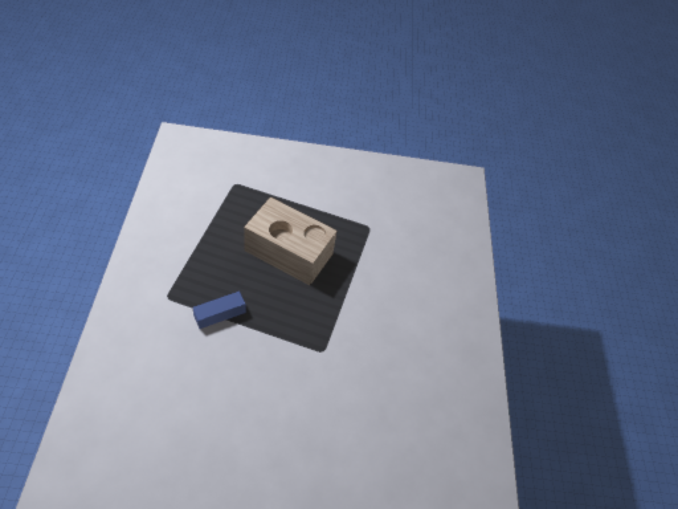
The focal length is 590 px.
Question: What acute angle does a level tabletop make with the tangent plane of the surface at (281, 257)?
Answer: 90°

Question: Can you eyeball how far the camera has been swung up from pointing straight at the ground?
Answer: 37°

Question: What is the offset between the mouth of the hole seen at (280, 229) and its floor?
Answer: 1 inch

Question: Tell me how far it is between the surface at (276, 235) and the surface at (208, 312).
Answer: 7 inches

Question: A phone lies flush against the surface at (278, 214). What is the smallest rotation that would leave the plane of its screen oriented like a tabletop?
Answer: 1°

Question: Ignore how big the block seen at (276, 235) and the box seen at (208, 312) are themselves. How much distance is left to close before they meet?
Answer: 4 inches

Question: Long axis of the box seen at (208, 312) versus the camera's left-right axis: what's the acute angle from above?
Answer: 27°

